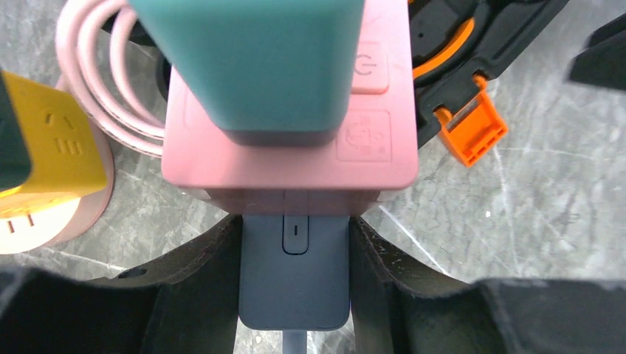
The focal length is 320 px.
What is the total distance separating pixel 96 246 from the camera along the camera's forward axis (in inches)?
8.65

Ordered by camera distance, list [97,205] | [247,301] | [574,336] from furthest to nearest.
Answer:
[97,205], [247,301], [574,336]

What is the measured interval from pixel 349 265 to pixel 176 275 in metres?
0.070

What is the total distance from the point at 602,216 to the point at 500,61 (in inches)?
5.24

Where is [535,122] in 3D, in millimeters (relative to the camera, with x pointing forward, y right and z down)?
(215, 153, -39)

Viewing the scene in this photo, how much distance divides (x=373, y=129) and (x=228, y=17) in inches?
1.87

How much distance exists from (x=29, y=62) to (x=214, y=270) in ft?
0.773

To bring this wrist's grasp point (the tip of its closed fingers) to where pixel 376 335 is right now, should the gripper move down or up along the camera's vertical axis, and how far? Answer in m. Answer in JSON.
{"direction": "down", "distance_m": 0.020}

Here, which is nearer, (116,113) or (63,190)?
(63,190)

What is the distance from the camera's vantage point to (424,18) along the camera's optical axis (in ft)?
0.641

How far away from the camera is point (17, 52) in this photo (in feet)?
0.715

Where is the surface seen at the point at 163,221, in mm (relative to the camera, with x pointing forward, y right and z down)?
(219, -103, 29)

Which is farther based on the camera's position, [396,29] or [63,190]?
[63,190]

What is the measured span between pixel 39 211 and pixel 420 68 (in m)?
0.241

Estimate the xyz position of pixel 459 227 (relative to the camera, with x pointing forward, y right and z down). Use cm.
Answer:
(21.7, 10.1, 3.3)

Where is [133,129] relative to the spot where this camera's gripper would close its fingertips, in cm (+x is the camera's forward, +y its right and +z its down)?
(3.8, -10.0, -4.7)

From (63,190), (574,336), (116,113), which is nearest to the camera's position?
(574,336)

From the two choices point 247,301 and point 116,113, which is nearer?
point 247,301

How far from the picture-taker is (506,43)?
0.610ft

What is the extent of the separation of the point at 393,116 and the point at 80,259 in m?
0.241

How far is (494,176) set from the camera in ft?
0.709

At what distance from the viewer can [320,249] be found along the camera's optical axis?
122mm

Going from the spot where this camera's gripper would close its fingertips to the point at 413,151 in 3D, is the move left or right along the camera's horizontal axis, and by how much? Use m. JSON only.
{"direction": "right", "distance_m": 0.031}

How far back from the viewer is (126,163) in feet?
0.718

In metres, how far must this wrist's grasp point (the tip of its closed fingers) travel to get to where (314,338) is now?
0.116

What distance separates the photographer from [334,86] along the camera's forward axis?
5.6cm

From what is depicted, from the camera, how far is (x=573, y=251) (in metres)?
0.216
